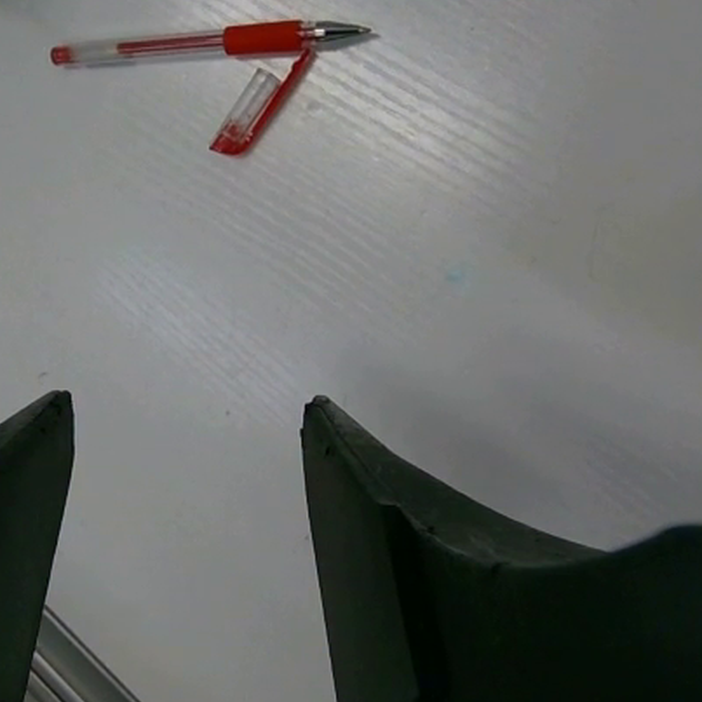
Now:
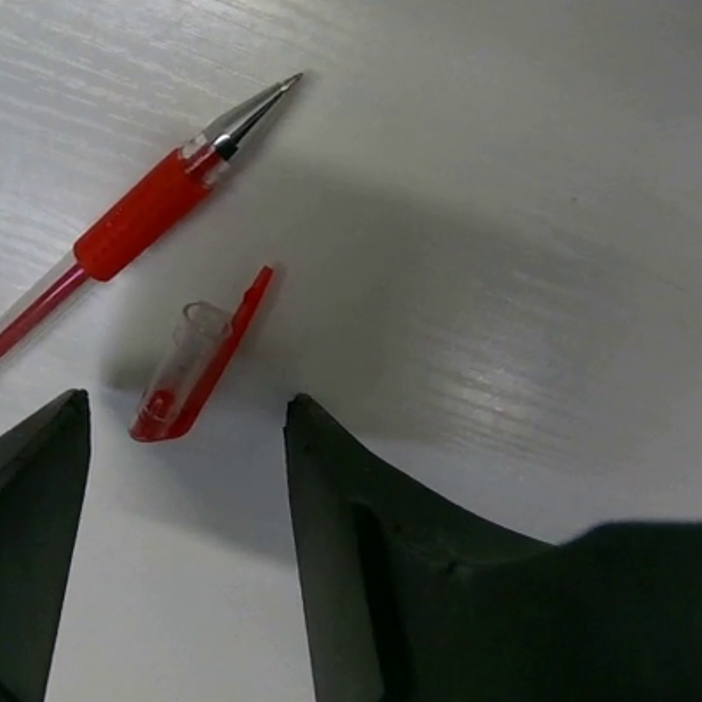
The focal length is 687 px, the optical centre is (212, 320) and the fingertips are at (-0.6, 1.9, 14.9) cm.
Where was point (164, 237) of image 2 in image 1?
[271, 55]
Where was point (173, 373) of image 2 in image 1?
[243, 118]
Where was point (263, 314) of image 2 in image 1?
[300, 82]
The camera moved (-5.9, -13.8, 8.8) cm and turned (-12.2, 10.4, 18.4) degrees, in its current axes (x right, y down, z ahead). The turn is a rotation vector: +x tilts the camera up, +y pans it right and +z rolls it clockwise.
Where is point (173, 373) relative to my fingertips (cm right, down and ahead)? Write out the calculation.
Same point in image 1: (243, 118)
Lens distortion: small
Corrected for the turn = (243, 118) rotated by (12.2, -10.4, -18.4) degrees = (18, -36)
Parallax in y = -36 - 373 = -409 px
Pixels from centre = -36 - 320 = -356 px
Depth = (focal length * move down - pixels from centre * move ahead) / parallax = (687 * (-13.8) - (-356) * 8.8) / (-409) = (-9480.6 - (-3132.8)) / (-409) = -6347.8 / (-409) = 15.5 cm
Right of the camera = (x - centre x) * depth / focal length = (173 - 212) * 15.5 / 687 = -0.9 cm
Down from the camera = (y - centre y) * depth / focal length = (373 - 320) * 15.5 / 687 = 1.2 cm
Offset = (right, down, depth) - fingertips = (-0.9, 1.2, 15.5) - (-0.6, 1.9, 14.9) = (-0.3, -0.7, 0.6) cm
Between the fingers? maybe
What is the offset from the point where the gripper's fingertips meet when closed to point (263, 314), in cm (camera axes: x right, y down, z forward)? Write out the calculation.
Same point in image 1: (300, 82)
Lens distortion: small
Corrected for the turn = (300, 82) rotated by (12.2, -10.4, -18.4) degrees = (65, -94)
Parallax in y = -94 - 314 = -408 px
Pixels from centre = -94 - 320 = -414 px
Depth = (focal length * move down - pixels from centre * move ahead) / parallax = (687 * (-13.8) - (-414) * 8.8) / (-408) = (-9480.6 - (-3643.2)) / (-408) = -5837.4 / (-408) = 14.3 cm
Right of the camera = (x - centre x) * depth / focal length = (263 - 212) * 14.3 / 687 = 1.1 cm
Down from the camera = (y - centre y) * depth / focal length = (314 - 320) * 14.3 / 687 = -0.1 cm
Offset = (right, down, depth) - fingertips = (1.1, -0.1, 14.3) - (-0.6, 1.9, 14.9) = (1.7, -2.0, -0.6) cm
Between the fingers? maybe
